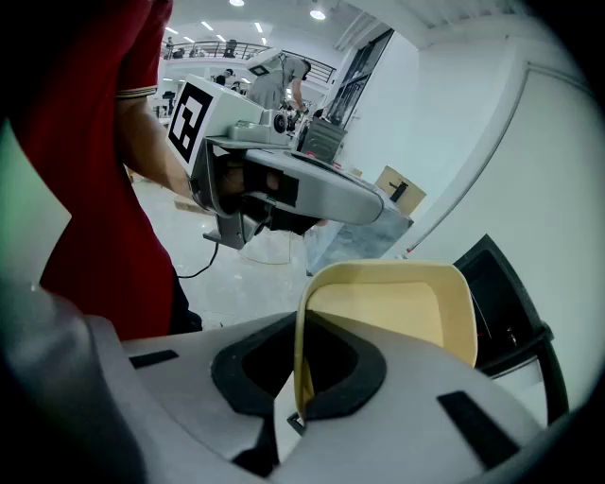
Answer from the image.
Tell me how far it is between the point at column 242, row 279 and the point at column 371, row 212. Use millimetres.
1123 mm

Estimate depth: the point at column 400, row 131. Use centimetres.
108.7 cm

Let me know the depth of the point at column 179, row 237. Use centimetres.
105.1 cm

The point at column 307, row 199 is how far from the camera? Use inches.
3.7 in

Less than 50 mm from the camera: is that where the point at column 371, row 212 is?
no

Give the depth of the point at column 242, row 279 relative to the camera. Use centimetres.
103.7 cm

